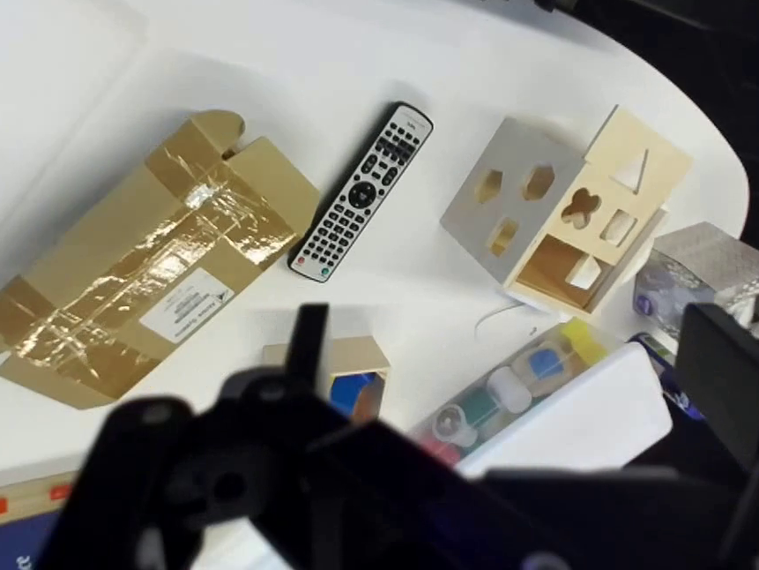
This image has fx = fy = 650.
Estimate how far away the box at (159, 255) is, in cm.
57.3
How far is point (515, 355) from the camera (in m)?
0.893
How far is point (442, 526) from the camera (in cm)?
7.7
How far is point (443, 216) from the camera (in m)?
0.735
